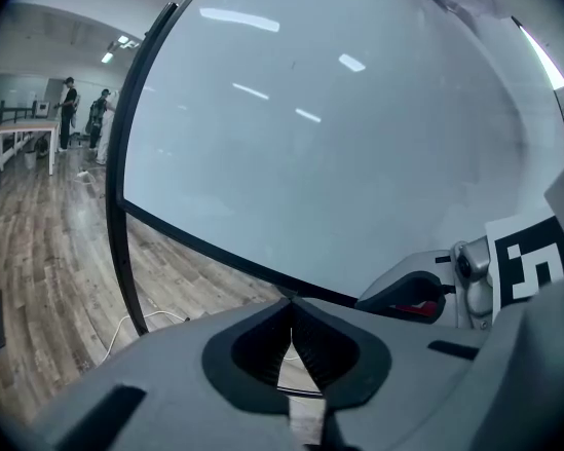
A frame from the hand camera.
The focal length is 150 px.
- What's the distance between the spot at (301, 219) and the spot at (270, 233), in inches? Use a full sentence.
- The distance from the spot at (301, 219) to the spot at (270, 233) is 1.5 in.
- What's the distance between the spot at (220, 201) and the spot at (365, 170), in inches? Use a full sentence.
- The distance from the spot at (220, 201) to the spot at (365, 170) is 6.2 in.
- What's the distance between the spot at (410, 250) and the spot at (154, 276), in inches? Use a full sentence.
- The distance from the spot at (410, 250) to the spot at (154, 276) is 51.8 in.
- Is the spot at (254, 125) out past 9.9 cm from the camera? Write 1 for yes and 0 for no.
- 1
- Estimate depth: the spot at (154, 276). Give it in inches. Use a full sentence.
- From the lens, the spot at (154, 276) is about 34.9 in away.
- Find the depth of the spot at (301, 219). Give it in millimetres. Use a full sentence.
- Measured from the camera, the spot at (301, 219) is 164 mm away.
